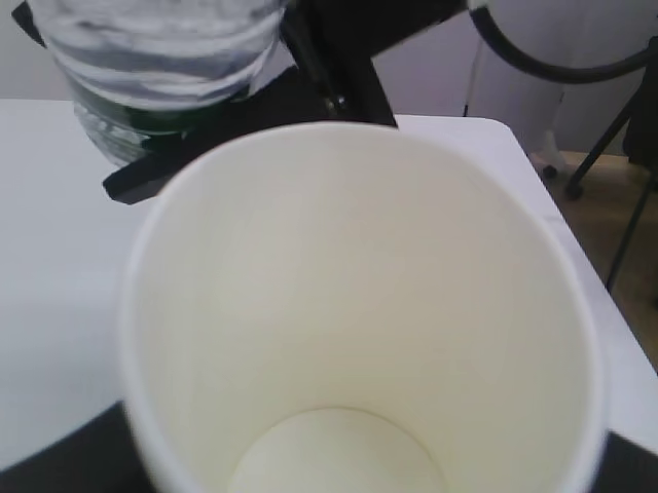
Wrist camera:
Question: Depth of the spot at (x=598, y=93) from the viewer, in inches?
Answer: 80.6 inches.

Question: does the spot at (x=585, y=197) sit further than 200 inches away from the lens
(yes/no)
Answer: No.

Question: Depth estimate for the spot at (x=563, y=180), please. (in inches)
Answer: 84.4 inches.

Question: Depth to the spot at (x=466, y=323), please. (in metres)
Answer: 0.100 metres.

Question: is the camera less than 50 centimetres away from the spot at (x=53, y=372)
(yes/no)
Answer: Yes.

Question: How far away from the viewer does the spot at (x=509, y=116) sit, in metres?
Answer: 2.037 metres.

